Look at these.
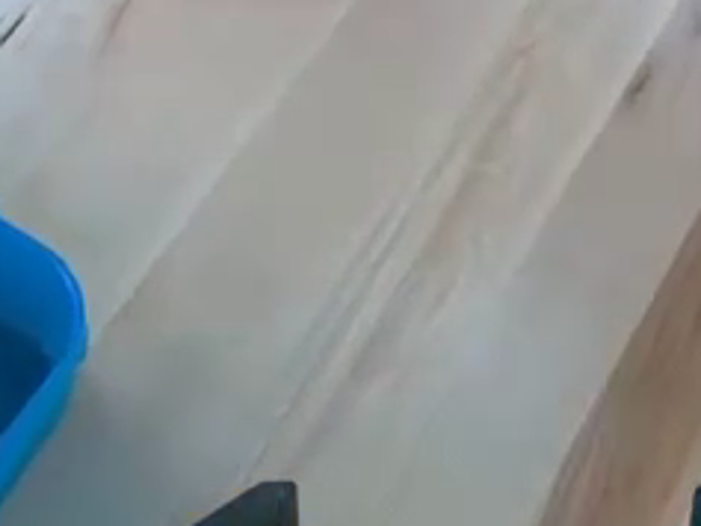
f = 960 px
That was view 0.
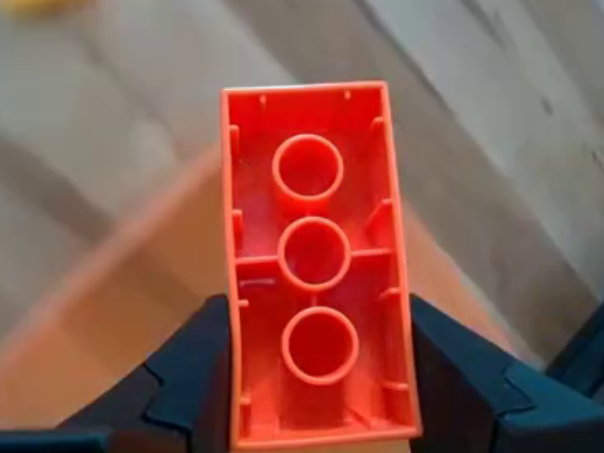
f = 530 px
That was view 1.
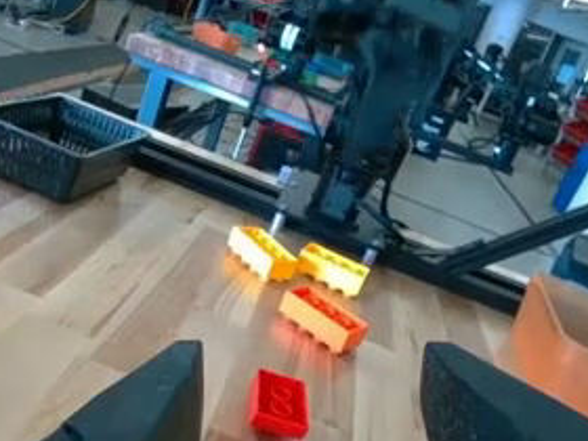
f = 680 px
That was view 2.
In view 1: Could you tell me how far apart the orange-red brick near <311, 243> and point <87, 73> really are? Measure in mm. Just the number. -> 124
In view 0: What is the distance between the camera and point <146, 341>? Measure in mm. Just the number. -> 282
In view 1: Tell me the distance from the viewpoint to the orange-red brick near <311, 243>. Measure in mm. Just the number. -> 100
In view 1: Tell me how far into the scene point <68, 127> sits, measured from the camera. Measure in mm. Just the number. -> 181
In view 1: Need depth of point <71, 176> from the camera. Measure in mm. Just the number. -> 185
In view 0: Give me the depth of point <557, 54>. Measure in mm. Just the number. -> 336
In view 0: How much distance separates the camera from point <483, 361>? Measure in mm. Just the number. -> 296
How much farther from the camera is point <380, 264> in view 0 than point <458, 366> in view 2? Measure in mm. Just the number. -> 206
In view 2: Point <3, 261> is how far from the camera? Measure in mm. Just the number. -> 472
